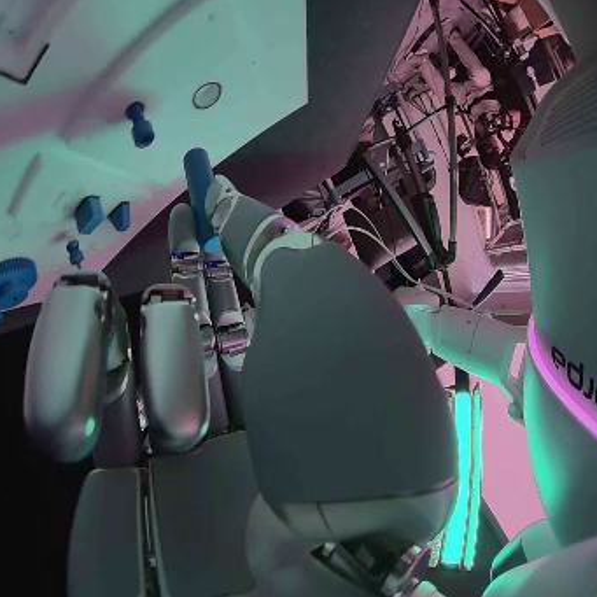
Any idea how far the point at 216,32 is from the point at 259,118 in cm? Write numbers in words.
Eleven centimetres
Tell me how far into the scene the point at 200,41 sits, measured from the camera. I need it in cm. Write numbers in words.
Nine centimetres
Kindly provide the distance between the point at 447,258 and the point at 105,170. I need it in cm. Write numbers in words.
Seventy-five centimetres
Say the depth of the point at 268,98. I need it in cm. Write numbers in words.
Eighteen centimetres
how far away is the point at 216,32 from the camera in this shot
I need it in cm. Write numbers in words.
Nine centimetres
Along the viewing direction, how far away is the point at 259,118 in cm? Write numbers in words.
Twenty centimetres
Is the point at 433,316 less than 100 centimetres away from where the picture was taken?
Yes
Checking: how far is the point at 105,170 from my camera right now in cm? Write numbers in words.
Twelve centimetres
